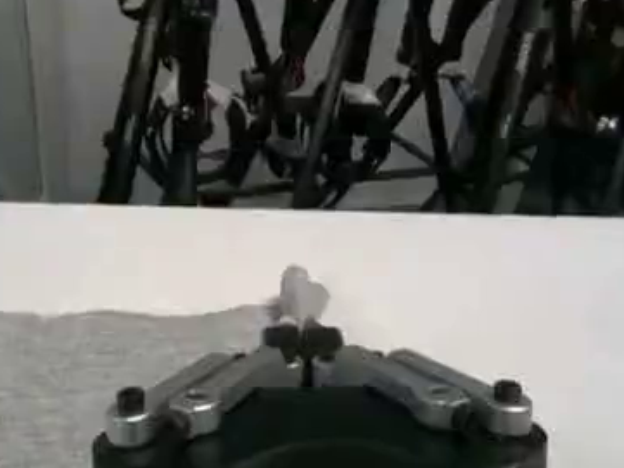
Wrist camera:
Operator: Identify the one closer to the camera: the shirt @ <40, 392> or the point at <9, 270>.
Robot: The shirt @ <40, 392>
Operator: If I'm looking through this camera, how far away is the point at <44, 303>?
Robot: 22.1 centimeters
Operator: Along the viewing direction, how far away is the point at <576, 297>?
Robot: 27.0 centimeters
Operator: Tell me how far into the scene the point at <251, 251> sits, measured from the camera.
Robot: 26.6 centimeters
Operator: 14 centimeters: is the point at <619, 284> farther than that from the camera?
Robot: Yep
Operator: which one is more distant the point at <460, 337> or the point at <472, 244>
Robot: The point at <472, 244>
